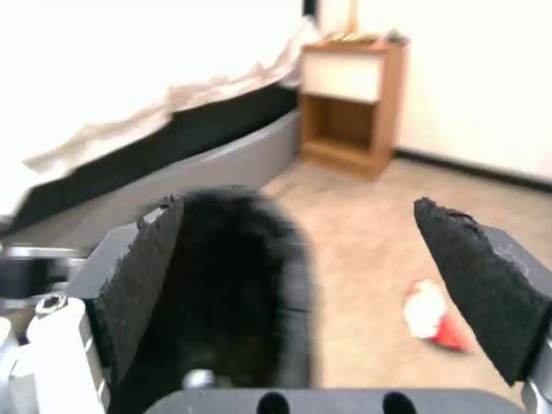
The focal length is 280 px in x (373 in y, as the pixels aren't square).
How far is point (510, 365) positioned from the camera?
7.6cm

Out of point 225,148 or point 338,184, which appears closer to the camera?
point 225,148

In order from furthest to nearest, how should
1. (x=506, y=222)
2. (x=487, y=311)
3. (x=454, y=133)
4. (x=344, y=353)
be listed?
(x=454, y=133)
(x=506, y=222)
(x=344, y=353)
(x=487, y=311)

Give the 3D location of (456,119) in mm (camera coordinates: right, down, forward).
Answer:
(830, -307, 1290)

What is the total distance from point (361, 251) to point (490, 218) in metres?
0.541

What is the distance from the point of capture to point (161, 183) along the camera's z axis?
919mm

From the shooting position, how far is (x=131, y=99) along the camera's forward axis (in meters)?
0.728

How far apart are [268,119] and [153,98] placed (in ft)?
1.993

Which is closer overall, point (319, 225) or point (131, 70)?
point (131, 70)

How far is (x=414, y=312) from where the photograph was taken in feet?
2.305

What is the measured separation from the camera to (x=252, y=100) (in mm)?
1192

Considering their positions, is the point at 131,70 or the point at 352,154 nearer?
the point at 131,70

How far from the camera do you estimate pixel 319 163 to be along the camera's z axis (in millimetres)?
1434

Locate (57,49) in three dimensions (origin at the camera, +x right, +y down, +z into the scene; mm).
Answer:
(-475, -256, 599)

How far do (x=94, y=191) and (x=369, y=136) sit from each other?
4.062ft

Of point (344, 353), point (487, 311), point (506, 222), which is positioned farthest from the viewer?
point (506, 222)

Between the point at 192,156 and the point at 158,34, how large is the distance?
331mm

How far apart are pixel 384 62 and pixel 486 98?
1.595 ft

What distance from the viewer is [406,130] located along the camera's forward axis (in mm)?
1436

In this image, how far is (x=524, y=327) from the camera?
0.072 metres

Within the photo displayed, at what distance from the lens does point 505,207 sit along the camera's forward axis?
109.4 cm

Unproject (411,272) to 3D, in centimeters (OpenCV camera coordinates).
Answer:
(40.0, 14.6, 83.4)

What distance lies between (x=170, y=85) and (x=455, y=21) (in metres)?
1.186
